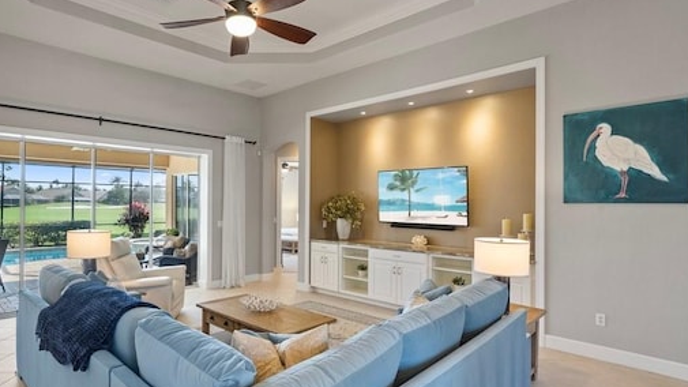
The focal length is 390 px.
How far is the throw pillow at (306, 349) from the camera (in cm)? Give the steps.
Endpoints: (278, 356), (329, 334)
Real size ~ 23.8 cm
Size in the image = sqrt((329 - 278)**2 + (356 - 334)**2) = 56 px
Depth = focal length * real size / size in the image = 390 * 23.8 / 56 = 165.8 cm
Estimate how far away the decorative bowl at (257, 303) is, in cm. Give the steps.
Endpoints: (240, 301), (279, 306)
Real size ~ 35.6 cm
Size in the image = sqrt((279 - 240)**2 + (306 - 301)**2) = 39 px
Depth = focal length * real size / size in the image = 390 * 35.6 / 39 = 356.0 cm
